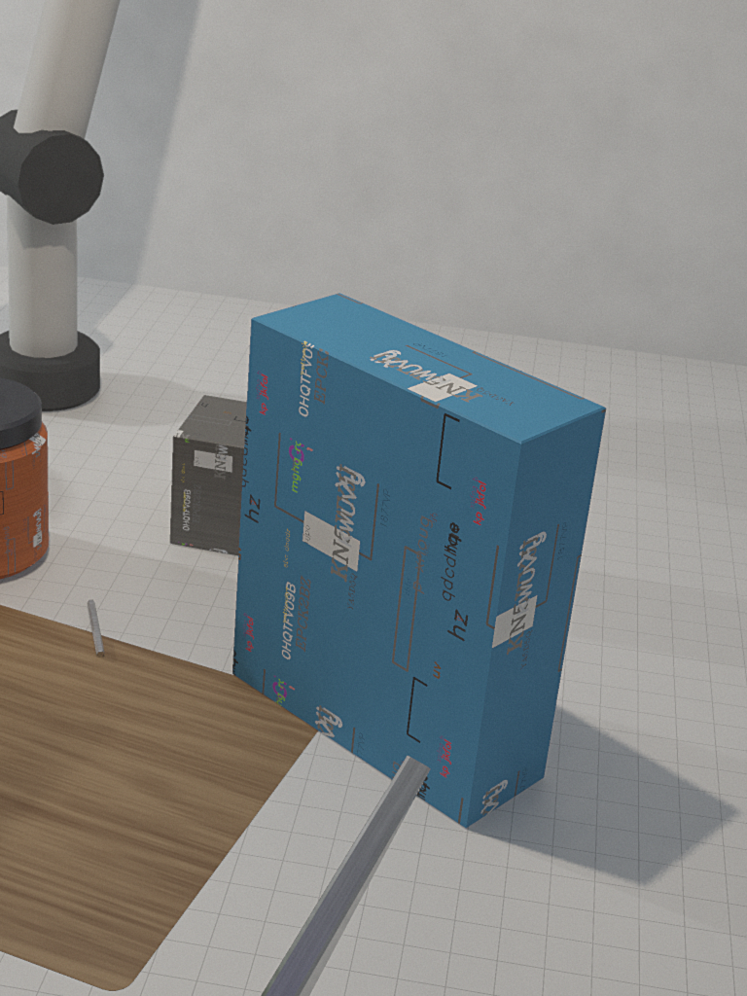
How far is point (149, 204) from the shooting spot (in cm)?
130.3

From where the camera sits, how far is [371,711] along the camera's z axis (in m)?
0.774

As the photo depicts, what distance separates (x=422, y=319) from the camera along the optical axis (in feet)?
4.311

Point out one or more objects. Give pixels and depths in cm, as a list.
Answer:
- box [410, 546]: 72.0 cm

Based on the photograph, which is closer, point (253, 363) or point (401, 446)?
point (401, 446)

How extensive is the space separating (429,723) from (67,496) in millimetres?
353

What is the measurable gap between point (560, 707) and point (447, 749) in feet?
0.398

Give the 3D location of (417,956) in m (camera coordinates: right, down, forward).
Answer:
(0.019, 0.194, 0.674)

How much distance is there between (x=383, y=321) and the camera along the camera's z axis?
0.761m

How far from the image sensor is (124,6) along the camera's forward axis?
123.2 centimetres

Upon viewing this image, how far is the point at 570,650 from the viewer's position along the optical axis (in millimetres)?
895

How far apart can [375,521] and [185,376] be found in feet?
1.573

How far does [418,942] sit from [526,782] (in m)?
0.122

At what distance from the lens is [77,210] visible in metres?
1.054

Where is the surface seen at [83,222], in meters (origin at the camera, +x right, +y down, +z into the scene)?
(-0.240, -0.227, 1.318)

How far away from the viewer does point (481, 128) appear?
1.236 metres

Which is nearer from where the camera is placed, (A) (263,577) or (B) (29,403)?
(A) (263,577)

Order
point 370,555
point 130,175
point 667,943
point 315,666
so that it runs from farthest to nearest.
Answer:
point 130,175 → point 315,666 → point 370,555 → point 667,943
